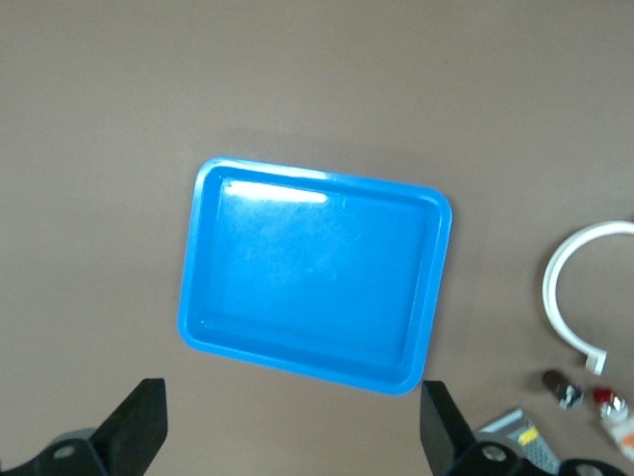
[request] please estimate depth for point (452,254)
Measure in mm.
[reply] Maybe 550 millimetres.
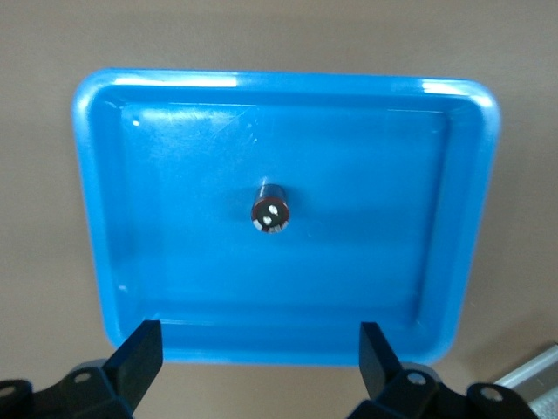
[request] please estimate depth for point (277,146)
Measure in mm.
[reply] Maybe 295 millimetres.
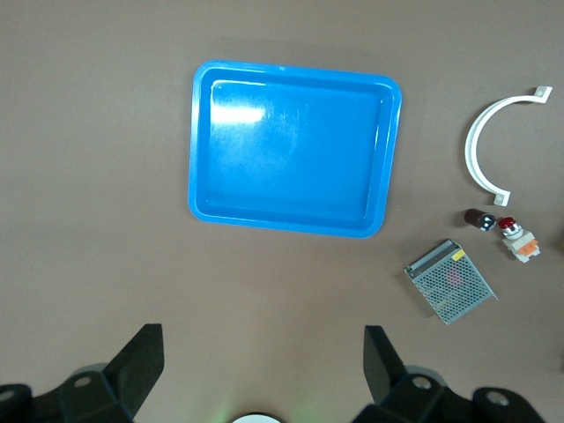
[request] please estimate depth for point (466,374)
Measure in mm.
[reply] Maybe 659 millimetres.
